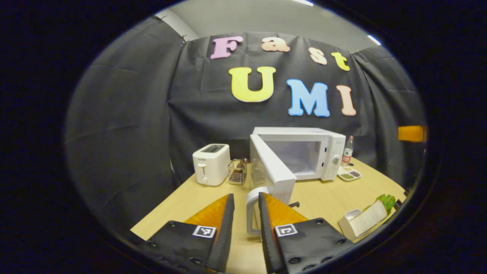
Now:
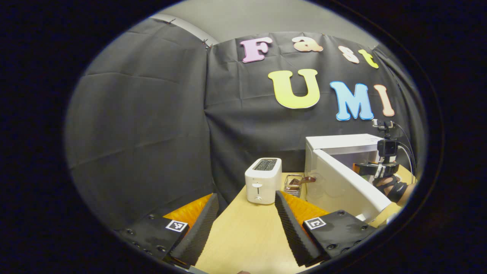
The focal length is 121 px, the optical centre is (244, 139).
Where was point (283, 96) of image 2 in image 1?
[238, 90]
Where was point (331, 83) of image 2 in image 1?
[287, 81]
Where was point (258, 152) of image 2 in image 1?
[212, 139]
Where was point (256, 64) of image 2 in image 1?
[221, 61]
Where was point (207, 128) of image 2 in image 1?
[168, 117]
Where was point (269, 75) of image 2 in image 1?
[230, 71]
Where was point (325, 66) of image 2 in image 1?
[286, 65]
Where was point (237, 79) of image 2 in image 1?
[201, 73]
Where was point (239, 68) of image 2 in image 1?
[205, 63]
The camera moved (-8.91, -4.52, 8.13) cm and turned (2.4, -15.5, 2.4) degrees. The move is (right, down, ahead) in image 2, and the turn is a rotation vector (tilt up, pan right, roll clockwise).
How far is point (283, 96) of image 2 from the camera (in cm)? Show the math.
Match in image 1: (238, 90)
Lens distortion: too large to triangulate
Depth: about 71.2 cm
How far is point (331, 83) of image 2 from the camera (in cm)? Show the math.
Match in image 1: (287, 81)
Lens distortion: too large to triangulate
Depth: about 59.3 cm
